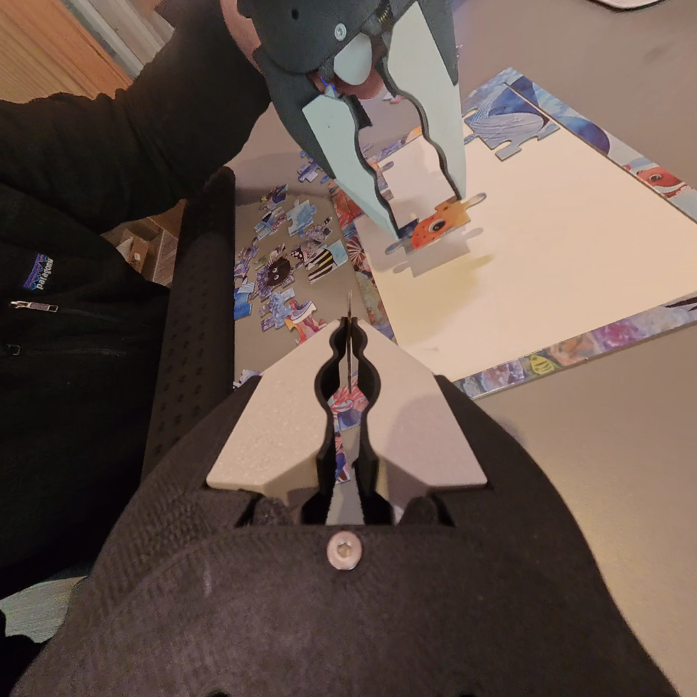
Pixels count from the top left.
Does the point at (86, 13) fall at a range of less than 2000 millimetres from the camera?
no
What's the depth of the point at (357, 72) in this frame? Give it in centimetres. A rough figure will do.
Close to 17 centimetres.
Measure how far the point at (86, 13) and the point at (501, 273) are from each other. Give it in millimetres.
About 5203 millimetres, straight-line.
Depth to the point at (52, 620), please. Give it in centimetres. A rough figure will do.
Approximately 99 centimetres.
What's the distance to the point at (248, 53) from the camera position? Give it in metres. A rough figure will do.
Approximately 0.21 metres.
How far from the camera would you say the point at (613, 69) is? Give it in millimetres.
Looks like 240 millimetres.
